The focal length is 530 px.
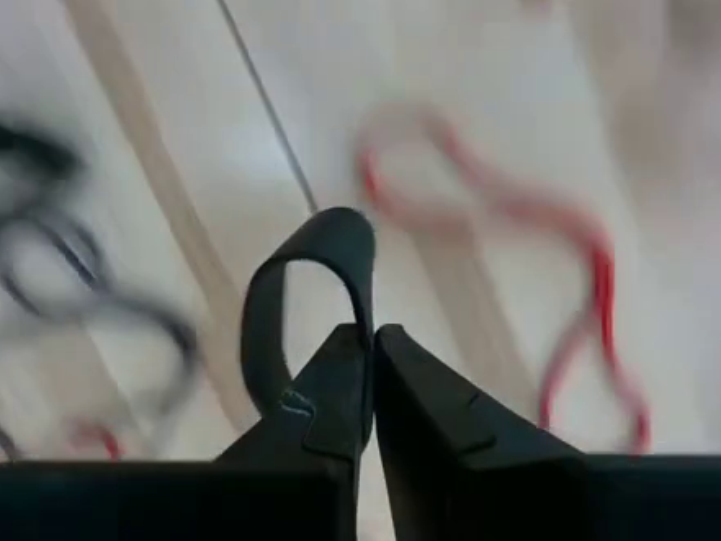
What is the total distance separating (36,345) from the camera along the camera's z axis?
17.7 centimetres

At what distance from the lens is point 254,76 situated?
0.509ft

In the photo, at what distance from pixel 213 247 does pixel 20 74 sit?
8.0 centimetres

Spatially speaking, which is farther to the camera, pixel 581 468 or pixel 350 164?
pixel 350 164

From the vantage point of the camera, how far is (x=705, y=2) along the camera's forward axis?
0.148 m

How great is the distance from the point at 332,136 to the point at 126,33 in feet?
0.227

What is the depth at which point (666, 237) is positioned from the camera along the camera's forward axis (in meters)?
0.164

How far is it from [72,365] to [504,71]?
169 mm

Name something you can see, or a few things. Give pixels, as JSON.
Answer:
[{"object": "red band", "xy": [602, 281]}, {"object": "black band", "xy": [295, 306]}]

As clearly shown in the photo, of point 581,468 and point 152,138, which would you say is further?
point 152,138

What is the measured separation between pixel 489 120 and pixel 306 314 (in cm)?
8.2

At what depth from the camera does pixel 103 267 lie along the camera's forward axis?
0.558 ft

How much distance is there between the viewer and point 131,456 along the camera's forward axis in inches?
7.35

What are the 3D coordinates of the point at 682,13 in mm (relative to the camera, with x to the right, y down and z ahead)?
(88, -70, 149)

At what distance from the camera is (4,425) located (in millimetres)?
185

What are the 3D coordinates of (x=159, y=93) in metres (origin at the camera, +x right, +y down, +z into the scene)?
(-0.061, -0.054, 0.157)

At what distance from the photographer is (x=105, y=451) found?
7.34 inches

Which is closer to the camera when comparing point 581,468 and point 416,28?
point 581,468
